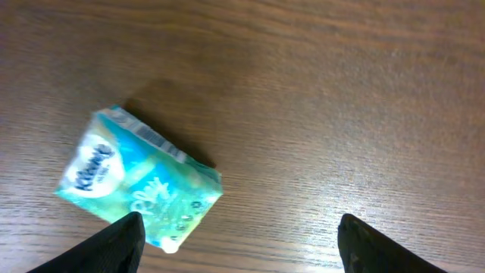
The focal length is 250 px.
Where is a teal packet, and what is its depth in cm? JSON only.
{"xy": [130, 174], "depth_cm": 11.8}
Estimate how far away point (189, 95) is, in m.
0.144
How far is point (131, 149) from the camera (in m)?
0.117
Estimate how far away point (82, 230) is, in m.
0.166
